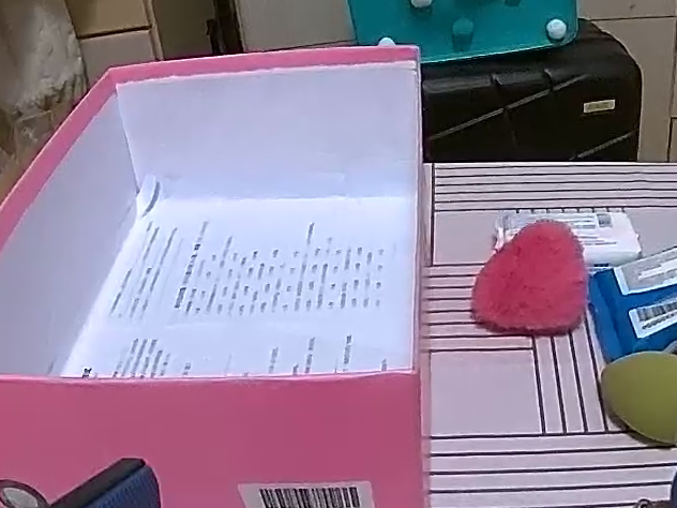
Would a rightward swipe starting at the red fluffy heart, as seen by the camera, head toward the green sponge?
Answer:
Yes
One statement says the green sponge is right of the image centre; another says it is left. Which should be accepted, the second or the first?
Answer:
The first
